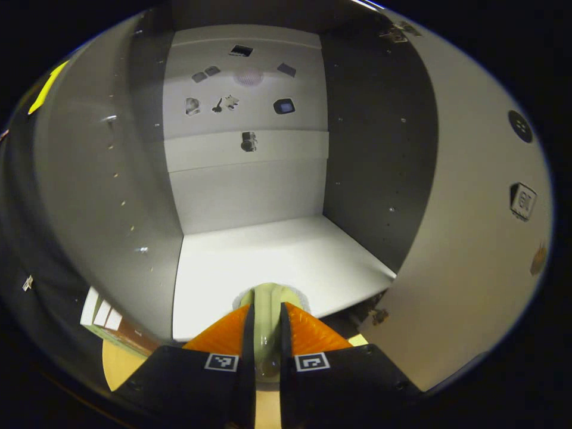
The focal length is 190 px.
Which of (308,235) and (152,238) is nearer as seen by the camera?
(152,238)

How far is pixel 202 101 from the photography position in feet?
0.968

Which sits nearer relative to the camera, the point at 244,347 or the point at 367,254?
the point at 244,347

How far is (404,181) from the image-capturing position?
0.827 ft

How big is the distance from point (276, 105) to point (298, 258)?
1.213 ft

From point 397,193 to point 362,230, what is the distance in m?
0.131

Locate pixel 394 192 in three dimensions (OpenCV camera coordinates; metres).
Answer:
(0.180, -0.041, 0.276)

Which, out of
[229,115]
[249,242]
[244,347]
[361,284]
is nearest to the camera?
[244,347]

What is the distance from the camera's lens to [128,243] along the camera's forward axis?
5.54 inches

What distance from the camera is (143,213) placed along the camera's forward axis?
0.627 ft

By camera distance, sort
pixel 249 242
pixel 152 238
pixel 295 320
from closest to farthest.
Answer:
pixel 295 320
pixel 152 238
pixel 249 242

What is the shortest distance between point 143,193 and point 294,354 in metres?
0.256

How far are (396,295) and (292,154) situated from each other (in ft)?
1.294

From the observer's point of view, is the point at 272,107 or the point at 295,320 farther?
the point at 272,107

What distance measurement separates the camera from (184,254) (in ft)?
1.142

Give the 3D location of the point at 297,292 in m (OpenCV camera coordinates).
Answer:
(0.020, 0.136, 0.273)

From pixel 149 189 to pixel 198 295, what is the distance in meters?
0.198

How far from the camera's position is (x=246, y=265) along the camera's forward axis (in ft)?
1.104

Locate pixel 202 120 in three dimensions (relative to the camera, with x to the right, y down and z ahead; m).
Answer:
(-0.163, -0.219, 0.314)

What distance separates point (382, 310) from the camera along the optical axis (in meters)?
0.284

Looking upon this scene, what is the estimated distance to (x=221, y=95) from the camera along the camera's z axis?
0.999 ft

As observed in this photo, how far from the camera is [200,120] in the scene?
31.2 centimetres

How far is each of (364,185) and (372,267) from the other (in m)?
0.177
